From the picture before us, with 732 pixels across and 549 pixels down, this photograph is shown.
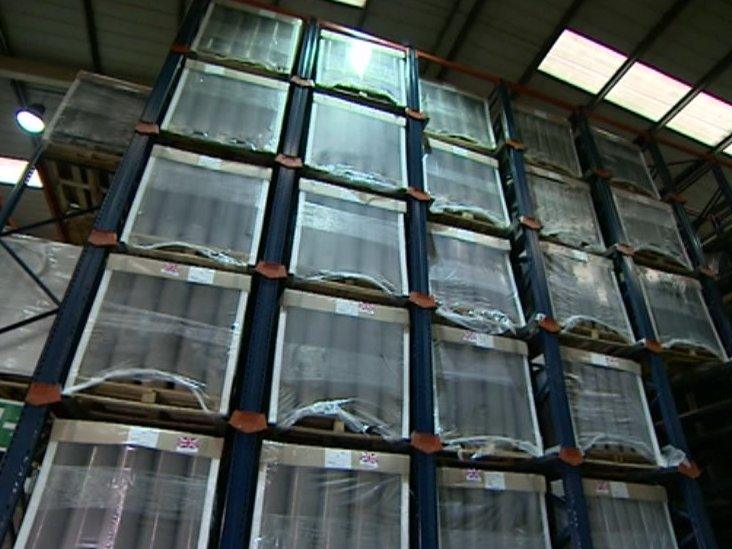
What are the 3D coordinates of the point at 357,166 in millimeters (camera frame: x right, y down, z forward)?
(-91, -1144, 5742)

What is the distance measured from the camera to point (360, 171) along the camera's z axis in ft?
18.7

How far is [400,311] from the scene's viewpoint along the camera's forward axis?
15.9 ft

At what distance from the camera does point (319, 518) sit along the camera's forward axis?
3698 mm

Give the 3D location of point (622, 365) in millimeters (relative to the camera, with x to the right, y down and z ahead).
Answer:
(2622, 931, 5573)

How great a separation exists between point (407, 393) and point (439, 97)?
15.0 ft

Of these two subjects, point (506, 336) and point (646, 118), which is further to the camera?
point (646, 118)

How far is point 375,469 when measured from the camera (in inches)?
158

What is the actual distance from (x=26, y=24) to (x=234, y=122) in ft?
17.5

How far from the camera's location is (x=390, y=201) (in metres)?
5.57

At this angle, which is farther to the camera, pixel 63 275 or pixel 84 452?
pixel 63 275

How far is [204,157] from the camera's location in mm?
5120

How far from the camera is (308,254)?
487 cm

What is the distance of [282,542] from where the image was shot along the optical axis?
11.6 ft

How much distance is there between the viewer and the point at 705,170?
9465 millimetres

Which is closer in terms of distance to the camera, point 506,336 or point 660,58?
point 506,336

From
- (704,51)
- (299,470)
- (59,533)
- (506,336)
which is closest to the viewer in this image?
(59,533)

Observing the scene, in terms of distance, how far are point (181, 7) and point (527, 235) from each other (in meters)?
6.37

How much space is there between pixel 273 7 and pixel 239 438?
5617 mm

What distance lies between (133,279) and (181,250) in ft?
1.54

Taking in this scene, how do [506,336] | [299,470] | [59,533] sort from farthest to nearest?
1. [506,336]
2. [299,470]
3. [59,533]

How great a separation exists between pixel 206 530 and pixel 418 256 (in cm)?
301

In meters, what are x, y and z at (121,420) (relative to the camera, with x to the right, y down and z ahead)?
(-1.85, 1.10, 4.07)
